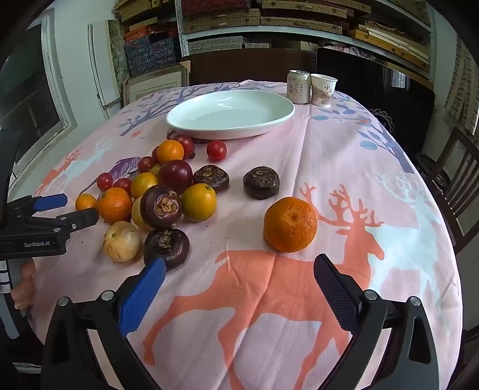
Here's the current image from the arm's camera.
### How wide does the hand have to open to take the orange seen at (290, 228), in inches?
around 1.7 in

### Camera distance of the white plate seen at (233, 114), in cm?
around 36.6 cm

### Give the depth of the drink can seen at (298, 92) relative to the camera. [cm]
around 39.4 cm

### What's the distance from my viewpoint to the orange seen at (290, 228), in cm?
around 13.5 cm

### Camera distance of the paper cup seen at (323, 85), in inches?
around 13.9 in

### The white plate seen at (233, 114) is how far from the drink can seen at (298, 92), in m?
around 0.189 m

